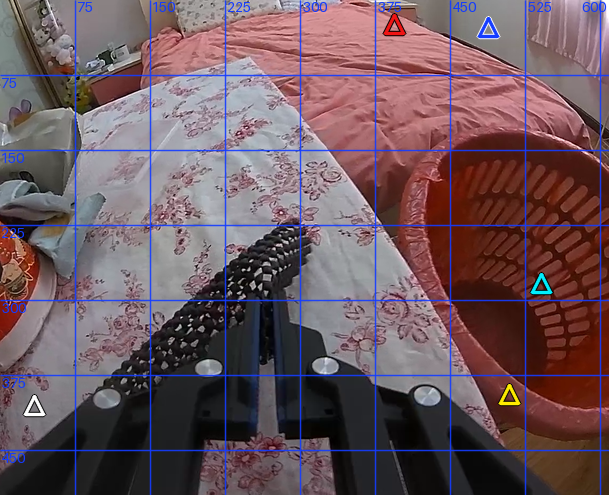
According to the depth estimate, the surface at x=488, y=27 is 1999 mm from the camera.
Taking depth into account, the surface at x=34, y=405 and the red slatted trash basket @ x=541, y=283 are 517 mm apart.
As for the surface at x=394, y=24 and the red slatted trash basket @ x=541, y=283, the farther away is the surface at x=394, y=24.
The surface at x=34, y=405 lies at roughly 127 mm from the camera.
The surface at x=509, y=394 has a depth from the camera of 131 mm.
